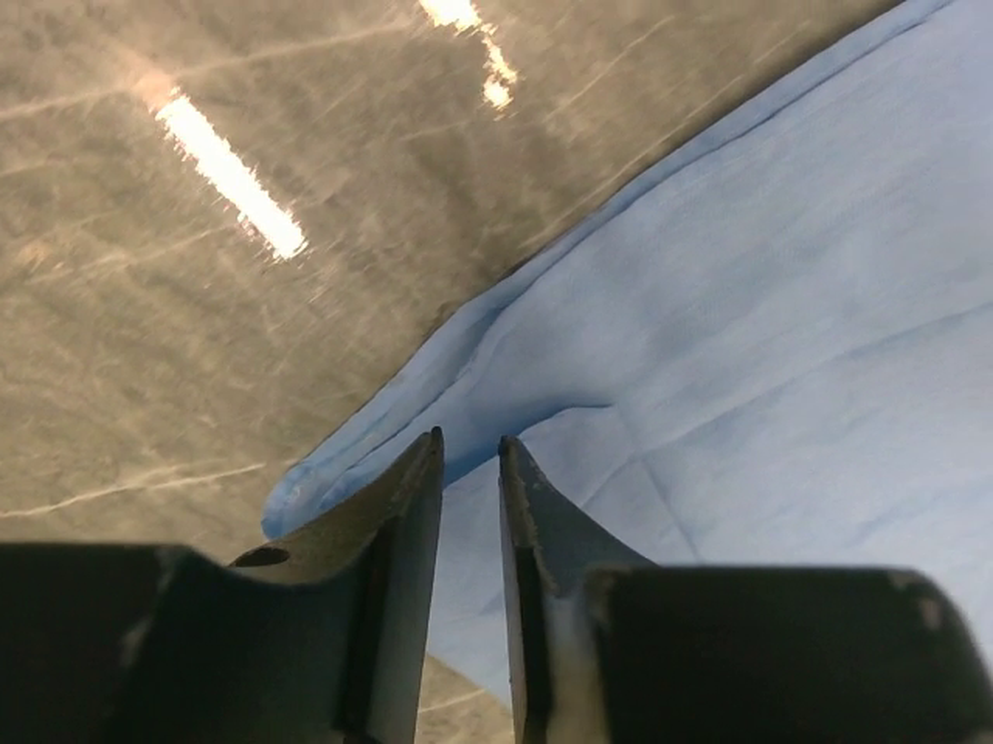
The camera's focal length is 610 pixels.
Measured at the fingertips, my distance to the blue cloth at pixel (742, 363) is 9.4 centimeters.
